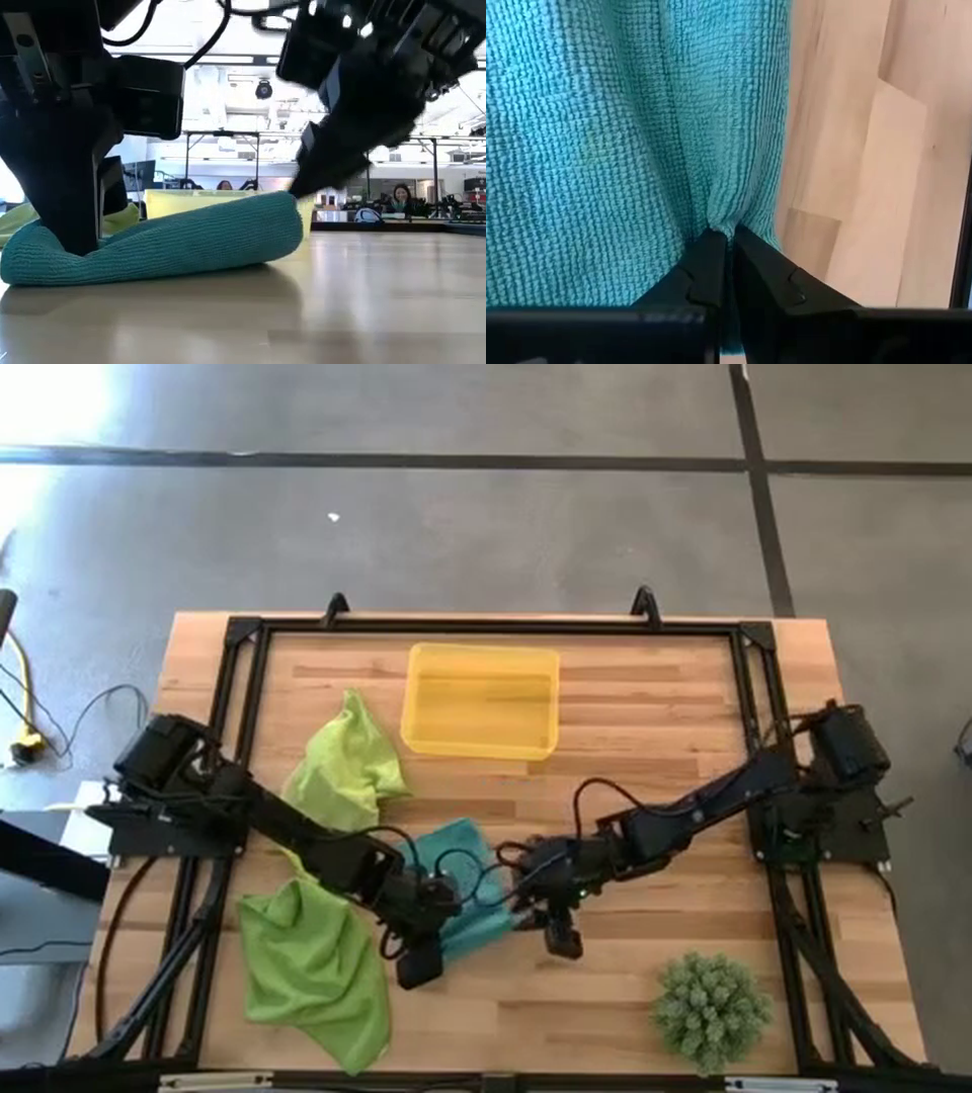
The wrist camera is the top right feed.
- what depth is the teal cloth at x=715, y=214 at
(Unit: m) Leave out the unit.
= 0.100
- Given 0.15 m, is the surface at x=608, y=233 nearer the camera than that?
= yes
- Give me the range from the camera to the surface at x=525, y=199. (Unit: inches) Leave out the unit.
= 3.3
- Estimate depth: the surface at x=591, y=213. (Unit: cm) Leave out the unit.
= 9.0
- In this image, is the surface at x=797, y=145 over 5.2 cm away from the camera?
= yes
